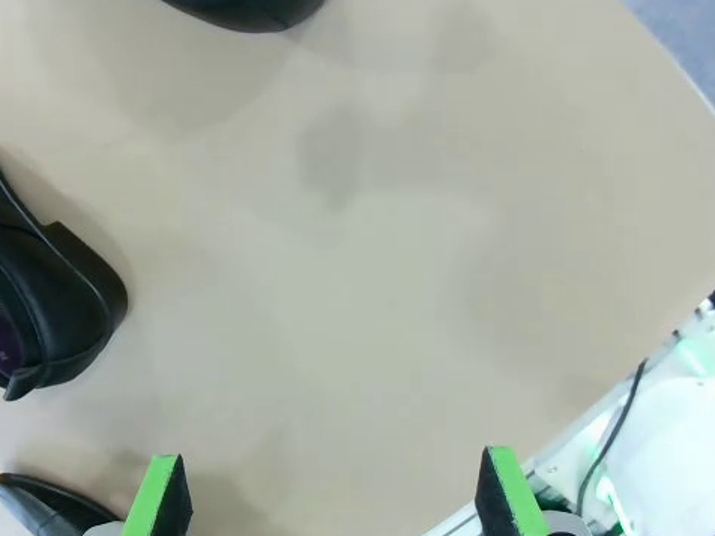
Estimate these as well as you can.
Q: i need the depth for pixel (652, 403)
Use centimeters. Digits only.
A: 44.4
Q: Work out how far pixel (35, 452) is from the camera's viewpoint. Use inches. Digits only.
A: 15.6
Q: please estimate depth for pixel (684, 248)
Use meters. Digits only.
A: 0.288
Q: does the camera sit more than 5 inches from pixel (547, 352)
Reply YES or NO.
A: YES
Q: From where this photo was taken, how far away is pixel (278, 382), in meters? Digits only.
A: 0.344
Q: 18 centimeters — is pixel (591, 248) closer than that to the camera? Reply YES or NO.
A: NO
